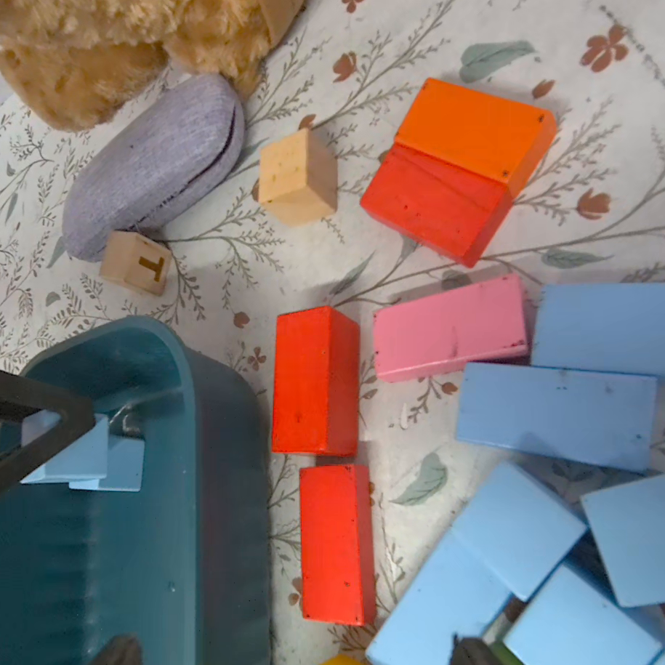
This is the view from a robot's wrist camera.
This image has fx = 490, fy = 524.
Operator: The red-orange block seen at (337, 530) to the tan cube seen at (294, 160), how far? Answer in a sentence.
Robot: It's about 6.4 inches.
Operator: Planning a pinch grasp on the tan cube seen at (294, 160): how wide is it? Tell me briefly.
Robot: Close to 1.5 inches.
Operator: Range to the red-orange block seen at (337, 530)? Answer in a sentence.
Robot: It's 8.2 inches away.
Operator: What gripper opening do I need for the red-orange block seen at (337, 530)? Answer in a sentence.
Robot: I'd say 1.2 inches.
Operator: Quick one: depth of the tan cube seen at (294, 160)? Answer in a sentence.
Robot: That's 9.3 inches.
